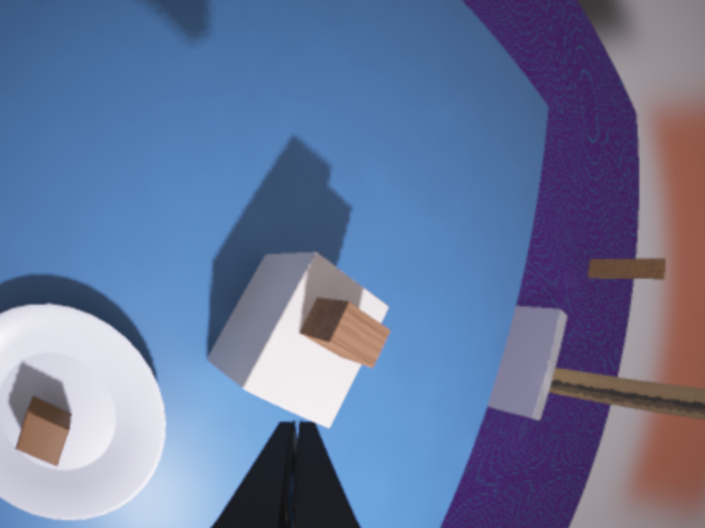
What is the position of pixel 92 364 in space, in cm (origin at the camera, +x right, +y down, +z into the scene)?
(-18.2, 7.2, 23.4)

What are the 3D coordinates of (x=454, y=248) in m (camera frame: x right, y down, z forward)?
(0.121, -0.018, 0.463)

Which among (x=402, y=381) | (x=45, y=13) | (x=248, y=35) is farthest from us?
(x=402, y=381)

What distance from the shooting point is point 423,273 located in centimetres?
43.1

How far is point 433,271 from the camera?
44.1 cm

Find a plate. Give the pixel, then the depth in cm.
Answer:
[72, 382], 22.6 cm

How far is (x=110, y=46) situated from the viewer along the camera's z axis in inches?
9.40

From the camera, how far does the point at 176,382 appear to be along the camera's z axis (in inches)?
10.87

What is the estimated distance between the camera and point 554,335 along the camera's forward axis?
1.825 meters

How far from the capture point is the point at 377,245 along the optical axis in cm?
39.3

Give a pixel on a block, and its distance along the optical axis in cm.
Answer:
(345, 330), 22.5 cm

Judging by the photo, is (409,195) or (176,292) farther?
(409,195)

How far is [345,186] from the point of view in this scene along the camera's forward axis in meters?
0.370

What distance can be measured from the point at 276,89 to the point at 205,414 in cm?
28.2

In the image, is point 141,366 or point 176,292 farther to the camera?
point 176,292

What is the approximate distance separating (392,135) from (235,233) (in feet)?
0.662

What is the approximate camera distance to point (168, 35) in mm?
266

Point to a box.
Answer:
(276, 341)

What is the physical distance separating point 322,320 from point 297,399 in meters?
0.057

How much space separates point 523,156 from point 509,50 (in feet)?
7.398
